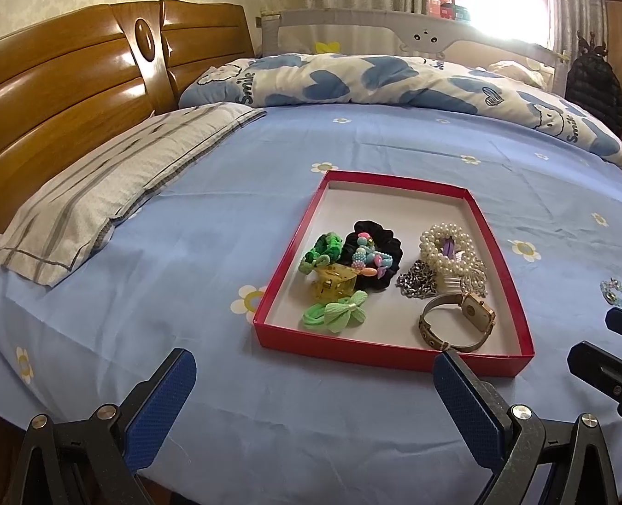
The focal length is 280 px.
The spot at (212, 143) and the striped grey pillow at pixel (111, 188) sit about 0.288 m from each other.
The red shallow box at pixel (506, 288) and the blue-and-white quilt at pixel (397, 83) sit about 0.848 m from each other.
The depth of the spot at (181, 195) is 0.428 m.
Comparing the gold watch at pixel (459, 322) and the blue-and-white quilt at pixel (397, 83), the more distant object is the blue-and-white quilt.
